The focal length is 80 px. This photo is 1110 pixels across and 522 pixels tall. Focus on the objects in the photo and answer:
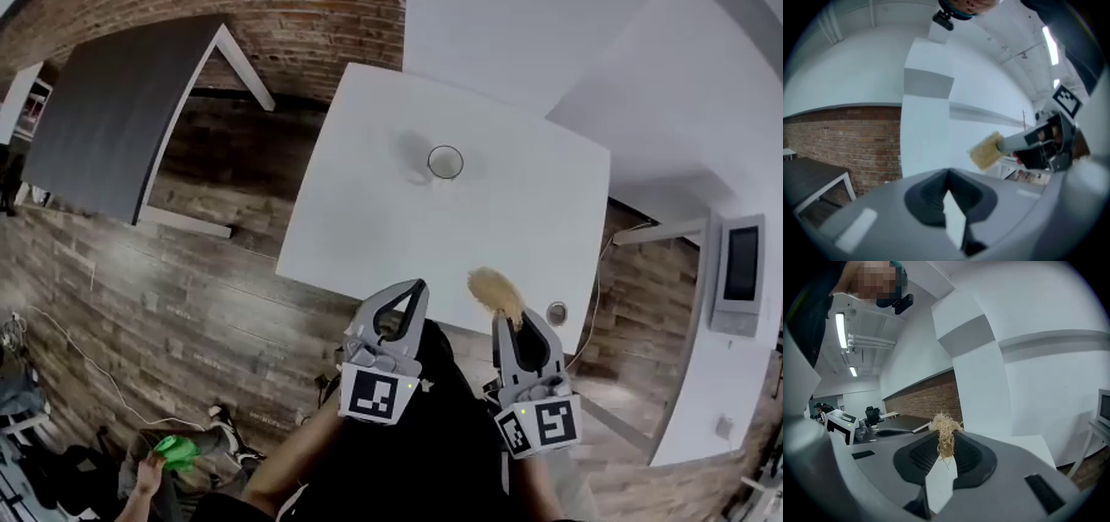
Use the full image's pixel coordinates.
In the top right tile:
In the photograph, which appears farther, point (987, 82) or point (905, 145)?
point (987, 82)

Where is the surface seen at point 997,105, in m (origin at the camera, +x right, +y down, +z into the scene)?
(0.776, -0.378, 1.038)

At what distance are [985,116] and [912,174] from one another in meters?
1.153

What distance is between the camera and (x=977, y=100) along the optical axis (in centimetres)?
85.2

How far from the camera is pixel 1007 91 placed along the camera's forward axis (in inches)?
51.34

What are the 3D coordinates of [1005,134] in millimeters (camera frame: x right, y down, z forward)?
(1139, 83, 1307)

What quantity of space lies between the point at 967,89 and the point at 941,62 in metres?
0.410

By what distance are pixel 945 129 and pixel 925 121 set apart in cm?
17.8

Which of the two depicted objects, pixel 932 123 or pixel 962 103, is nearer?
pixel 932 123

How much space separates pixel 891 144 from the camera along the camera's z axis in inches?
24.28

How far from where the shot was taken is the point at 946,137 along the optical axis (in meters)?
0.635

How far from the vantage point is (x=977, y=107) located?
846 mm

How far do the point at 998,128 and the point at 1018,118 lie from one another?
2.826 feet

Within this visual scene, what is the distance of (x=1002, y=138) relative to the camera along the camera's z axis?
12.4cm

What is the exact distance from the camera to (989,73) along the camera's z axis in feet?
3.525

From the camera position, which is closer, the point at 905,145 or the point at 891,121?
the point at 905,145

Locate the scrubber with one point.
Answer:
(986, 151)

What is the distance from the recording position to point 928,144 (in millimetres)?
576
